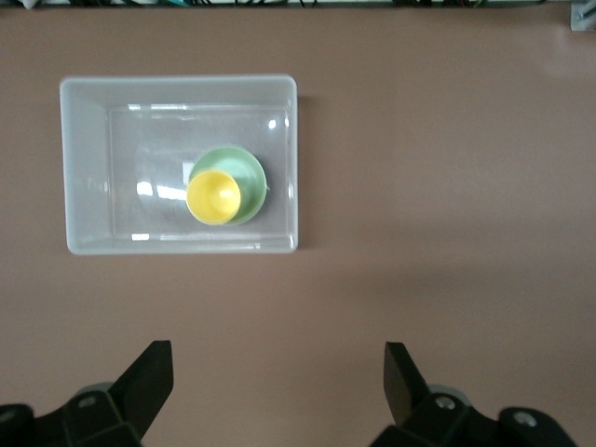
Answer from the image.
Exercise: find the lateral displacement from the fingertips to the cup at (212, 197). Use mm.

Left: 116 mm.

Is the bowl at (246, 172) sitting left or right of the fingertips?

Left.

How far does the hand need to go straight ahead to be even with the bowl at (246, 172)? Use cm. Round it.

Approximately 39 cm.

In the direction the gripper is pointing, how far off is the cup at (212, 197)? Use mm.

Approximately 358 mm.

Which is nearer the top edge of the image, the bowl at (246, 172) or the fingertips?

The bowl at (246, 172).

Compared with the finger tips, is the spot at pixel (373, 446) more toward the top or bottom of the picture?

Bottom.

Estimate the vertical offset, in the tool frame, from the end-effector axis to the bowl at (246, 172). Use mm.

Up: 111 mm.

